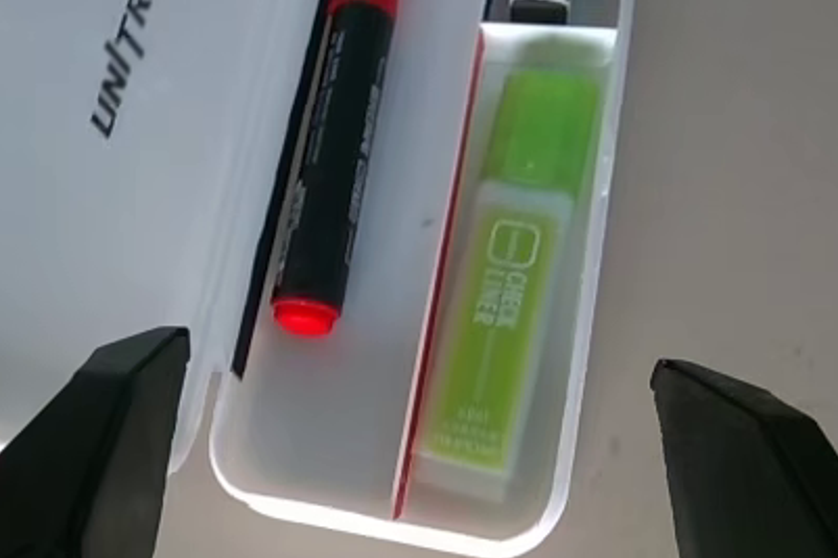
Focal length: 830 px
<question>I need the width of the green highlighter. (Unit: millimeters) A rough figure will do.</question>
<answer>Probably around 23 millimetres.</answer>
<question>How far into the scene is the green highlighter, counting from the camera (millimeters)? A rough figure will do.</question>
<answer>212 millimetres from the camera.</answer>
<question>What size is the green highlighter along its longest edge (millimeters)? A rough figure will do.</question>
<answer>111 millimetres.</answer>
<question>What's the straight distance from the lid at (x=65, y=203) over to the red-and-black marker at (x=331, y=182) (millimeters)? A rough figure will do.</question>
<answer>Approximately 69 millimetres.</answer>
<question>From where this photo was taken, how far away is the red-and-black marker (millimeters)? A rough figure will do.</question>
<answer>217 millimetres.</answer>
